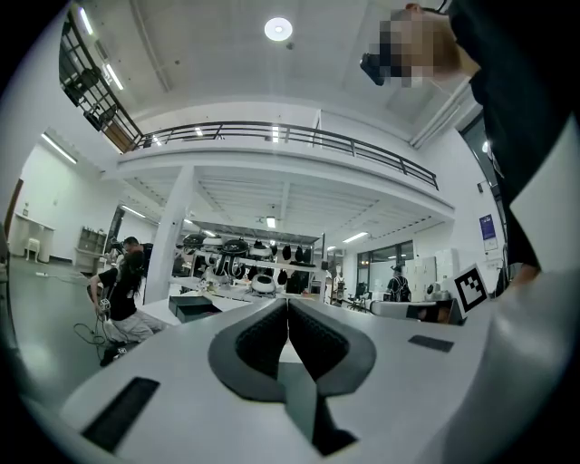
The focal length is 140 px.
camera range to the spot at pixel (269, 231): 1.70 m
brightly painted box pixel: Not visible
